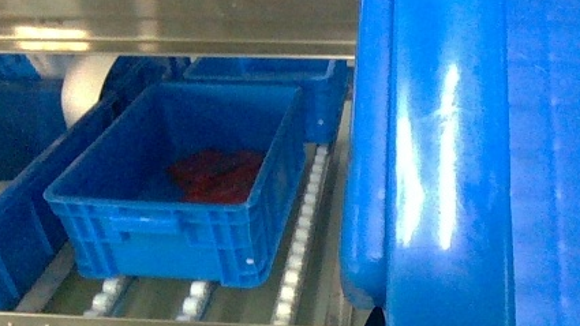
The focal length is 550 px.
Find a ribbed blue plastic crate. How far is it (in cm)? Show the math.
Location: (130, 224)
Edge pixels: (58, 179), (297, 188)
Apparent size = √((297 − 58)² + (188 − 179)²) = 239 px
Actual size ≈ 36.5 cm
Depth = focal length × actual size ÷ apparent size = 550 × 36.5 ÷ 239 = 84.0 cm
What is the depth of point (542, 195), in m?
0.231
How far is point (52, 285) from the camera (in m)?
0.887
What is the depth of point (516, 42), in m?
0.248
